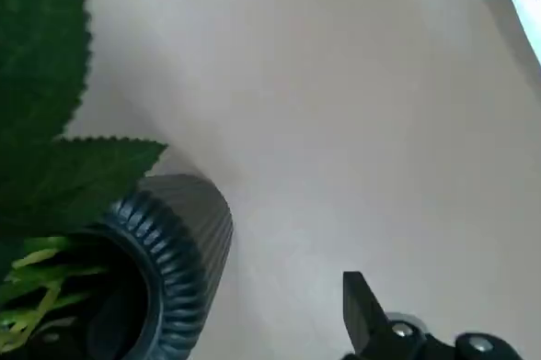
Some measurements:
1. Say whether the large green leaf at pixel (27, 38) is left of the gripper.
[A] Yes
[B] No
[A]
